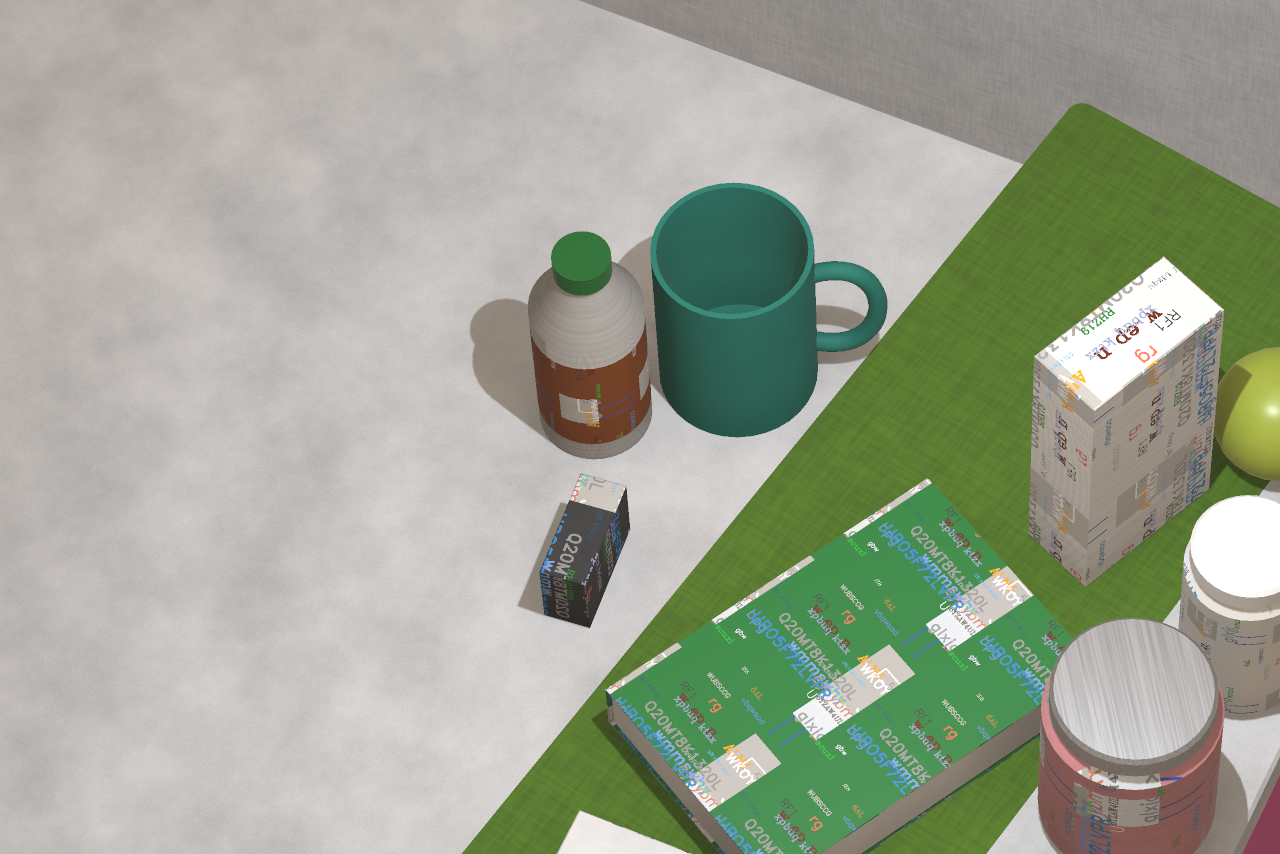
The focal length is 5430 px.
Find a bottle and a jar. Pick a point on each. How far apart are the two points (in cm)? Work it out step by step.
Bottle: pixel (590, 350), depth ~ 272.3 cm
Jar: pixel (1130, 741), depth ~ 257.4 cm
Offset in the image plane ~ 31.8 cm
Depth offset = 272.3 - 257.4 = 14.9 cm
Straight-line distance = sqrt(offset in the image plane**2 + depth offset**2) = sqrt(31.8**2 + 14.9**2) = 35.1 cm
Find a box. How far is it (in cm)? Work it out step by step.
Location: (585, 550)
Edges: (557, 618), (612, 482)
Apparent size = sqrt((612 - 557)**2 + (618 - 482)**2) = 147 px
Real size ~ 7.5 cm
Distance from the camera = focal length * real size / apparent size = 5430 * 7.5 / 147 = 277.0 cm
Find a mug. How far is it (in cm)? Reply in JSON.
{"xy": [744, 308], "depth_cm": 285.0}
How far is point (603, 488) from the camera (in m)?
2.748
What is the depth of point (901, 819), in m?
2.681
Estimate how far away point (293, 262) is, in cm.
288.3
